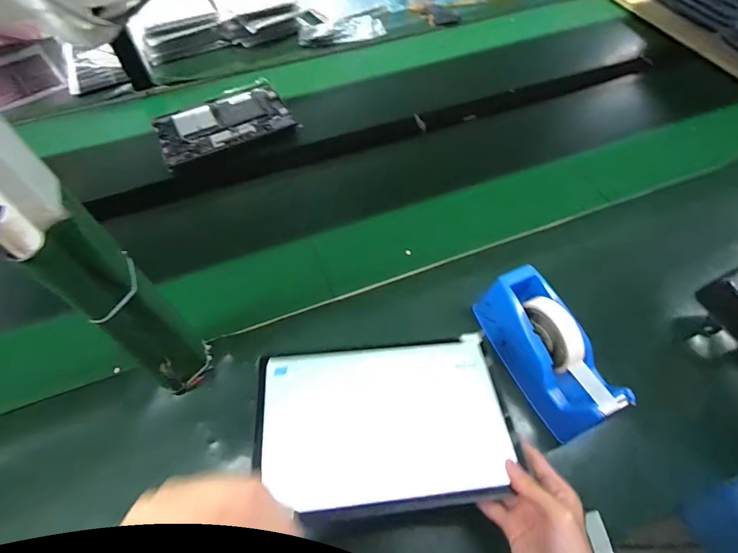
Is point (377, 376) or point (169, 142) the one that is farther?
point (169, 142)

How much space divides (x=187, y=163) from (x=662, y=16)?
1.217m

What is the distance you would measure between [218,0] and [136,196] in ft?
1.790

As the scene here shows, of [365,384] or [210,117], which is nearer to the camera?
[365,384]

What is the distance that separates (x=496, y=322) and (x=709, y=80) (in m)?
0.886

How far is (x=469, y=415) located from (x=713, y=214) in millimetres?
591

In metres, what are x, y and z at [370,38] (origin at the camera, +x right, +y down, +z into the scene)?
(0.004, -0.578, 0.984)

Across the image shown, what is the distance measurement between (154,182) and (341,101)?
414mm

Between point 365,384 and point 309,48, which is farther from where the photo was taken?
point 309,48

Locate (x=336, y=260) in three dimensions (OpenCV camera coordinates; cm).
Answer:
(-5.5, -2.7, 68.5)

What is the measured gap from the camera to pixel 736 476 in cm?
62.6

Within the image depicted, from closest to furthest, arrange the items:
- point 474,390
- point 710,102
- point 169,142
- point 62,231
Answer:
point 62,231, point 474,390, point 169,142, point 710,102

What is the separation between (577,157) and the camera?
29.14 inches

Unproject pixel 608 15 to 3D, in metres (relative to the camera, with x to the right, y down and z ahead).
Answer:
(0.652, -0.712, 1.103)

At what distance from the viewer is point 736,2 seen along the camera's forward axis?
2.933 feet

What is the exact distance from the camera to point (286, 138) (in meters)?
0.794

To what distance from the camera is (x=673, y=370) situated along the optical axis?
663mm

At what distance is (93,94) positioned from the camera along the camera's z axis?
902mm

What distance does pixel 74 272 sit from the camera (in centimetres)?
31.2

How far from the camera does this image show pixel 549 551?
0.329m

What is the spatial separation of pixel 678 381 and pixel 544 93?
644 mm

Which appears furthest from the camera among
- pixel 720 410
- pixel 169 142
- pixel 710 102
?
pixel 710 102

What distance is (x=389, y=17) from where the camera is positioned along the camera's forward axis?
1.038 m
